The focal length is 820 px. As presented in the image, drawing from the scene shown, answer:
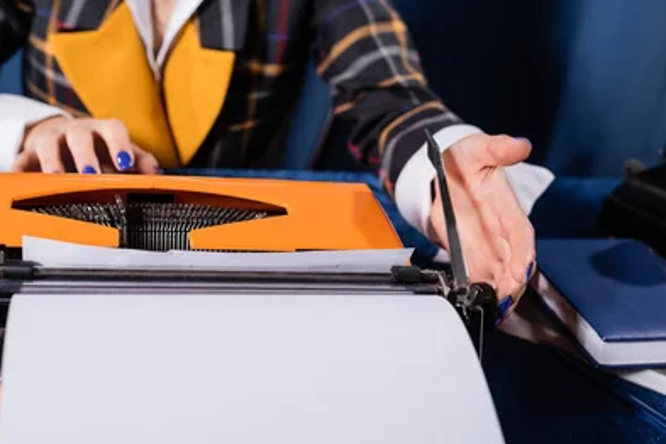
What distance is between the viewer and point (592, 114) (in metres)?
1.78

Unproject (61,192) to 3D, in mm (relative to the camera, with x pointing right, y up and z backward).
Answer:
(-236, 26, -701)

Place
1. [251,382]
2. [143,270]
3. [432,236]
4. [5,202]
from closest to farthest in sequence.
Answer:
[251,382], [143,270], [5,202], [432,236]

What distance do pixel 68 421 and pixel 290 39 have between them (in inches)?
36.9

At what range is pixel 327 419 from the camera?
0.46m

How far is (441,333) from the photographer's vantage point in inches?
20.1

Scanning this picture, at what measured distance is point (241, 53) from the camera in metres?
1.25

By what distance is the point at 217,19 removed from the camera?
46.8 inches

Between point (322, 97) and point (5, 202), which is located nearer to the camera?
point (5, 202)

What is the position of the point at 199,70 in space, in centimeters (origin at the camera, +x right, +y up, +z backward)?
(-20, 22, -120)

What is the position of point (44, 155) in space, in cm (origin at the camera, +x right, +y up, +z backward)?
(-29, 7, -81)

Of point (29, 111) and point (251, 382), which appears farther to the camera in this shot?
point (29, 111)

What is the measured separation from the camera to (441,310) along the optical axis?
1.73ft

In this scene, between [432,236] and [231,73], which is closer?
[432,236]

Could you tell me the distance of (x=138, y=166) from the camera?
82 centimetres

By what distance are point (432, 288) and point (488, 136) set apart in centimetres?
26

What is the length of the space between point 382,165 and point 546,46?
793 millimetres

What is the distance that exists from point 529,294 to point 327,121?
0.85 metres

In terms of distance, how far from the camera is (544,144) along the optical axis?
1808 mm

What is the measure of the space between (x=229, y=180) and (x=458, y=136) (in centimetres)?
29

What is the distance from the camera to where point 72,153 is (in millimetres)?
817

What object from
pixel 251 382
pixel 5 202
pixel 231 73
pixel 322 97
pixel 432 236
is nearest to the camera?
pixel 251 382

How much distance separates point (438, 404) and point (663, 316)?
13.3 inches
